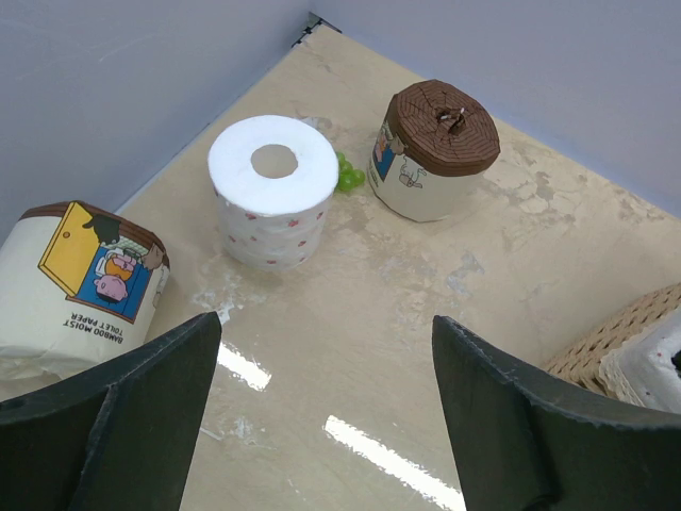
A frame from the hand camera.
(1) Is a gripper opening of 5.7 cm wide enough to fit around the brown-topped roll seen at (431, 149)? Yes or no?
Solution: no
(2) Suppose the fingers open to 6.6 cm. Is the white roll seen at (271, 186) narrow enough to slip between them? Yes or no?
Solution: no
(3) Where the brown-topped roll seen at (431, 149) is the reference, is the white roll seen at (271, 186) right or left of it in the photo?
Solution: left
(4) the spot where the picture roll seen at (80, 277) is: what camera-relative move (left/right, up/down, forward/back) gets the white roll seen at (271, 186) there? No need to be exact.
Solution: 13 cm left, 7 cm down, 5 cm back
